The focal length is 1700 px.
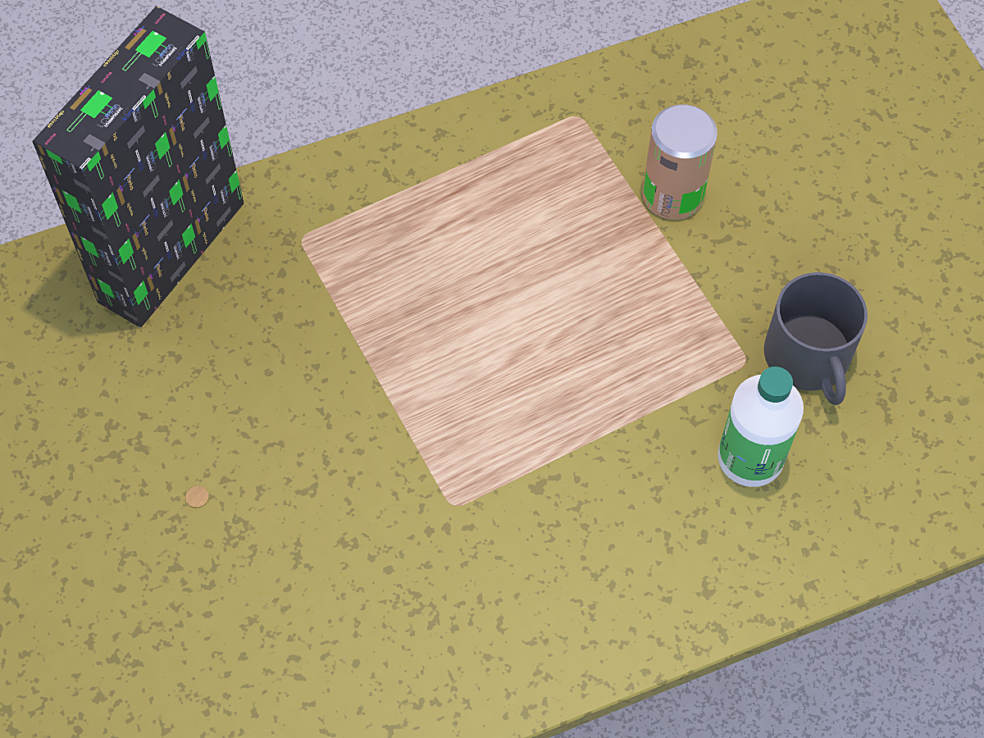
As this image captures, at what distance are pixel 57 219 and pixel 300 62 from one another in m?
0.476

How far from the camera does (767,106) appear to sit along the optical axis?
186.7cm

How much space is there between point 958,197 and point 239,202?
0.765m

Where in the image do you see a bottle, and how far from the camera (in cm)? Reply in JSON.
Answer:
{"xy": [760, 428], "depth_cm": 155.3}

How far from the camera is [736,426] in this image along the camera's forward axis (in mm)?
1575

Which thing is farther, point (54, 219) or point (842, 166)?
point (54, 219)

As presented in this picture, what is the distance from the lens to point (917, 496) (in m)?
1.653

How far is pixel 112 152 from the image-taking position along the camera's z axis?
59.48 inches

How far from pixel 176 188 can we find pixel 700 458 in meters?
0.576

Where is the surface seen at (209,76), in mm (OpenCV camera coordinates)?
(-266, -275, 1599)

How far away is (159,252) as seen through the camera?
1687 mm

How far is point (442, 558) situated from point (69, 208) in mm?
479

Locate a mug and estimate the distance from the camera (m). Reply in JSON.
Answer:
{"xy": [817, 324], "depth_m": 1.736}

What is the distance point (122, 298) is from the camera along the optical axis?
1.691 meters

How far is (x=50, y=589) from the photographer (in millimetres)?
1605

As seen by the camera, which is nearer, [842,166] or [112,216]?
[112,216]

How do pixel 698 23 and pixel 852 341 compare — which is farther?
pixel 698 23

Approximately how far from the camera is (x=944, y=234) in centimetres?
179.2

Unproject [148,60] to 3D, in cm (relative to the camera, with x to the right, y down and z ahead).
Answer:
(-31.0, -27.9, 153.3)
